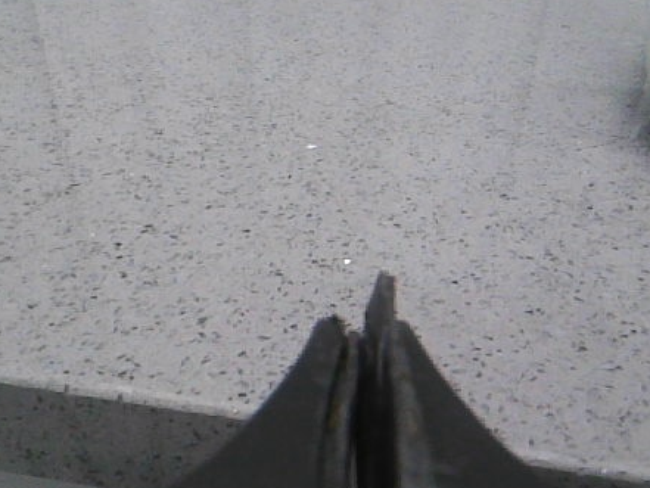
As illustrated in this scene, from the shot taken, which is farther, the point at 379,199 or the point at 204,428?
the point at 379,199

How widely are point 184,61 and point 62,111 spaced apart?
3.33 inches

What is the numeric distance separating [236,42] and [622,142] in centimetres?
22.9

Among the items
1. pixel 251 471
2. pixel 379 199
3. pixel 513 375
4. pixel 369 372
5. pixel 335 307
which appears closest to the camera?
pixel 251 471

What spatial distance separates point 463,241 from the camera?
25.9 cm

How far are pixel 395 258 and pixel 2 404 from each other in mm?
125

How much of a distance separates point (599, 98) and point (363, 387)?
31.3cm

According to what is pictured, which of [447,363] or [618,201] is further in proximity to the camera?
[618,201]

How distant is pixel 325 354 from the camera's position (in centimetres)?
10.7

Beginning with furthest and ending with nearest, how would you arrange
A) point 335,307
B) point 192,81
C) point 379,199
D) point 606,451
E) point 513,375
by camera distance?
point 192,81, point 379,199, point 335,307, point 513,375, point 606,451

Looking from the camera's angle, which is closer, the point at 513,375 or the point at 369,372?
the point at 369,372

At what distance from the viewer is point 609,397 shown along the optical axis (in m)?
0.20

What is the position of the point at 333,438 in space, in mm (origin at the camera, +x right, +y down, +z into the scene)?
(1, 24, 91)

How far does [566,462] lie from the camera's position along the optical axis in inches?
7.01

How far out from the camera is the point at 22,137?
31.4 centimetres

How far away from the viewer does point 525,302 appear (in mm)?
230

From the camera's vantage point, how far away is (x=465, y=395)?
0.20 meters

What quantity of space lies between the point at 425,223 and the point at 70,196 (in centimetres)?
13.2

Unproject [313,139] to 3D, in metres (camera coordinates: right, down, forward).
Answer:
(-0.005, -0.047, 0.325)

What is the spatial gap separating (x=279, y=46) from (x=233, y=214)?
0.19 metres

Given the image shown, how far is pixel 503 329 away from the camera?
21.9cm

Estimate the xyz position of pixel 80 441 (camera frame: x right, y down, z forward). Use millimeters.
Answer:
(-65, 53, 203)

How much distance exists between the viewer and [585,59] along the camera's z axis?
1.406ft
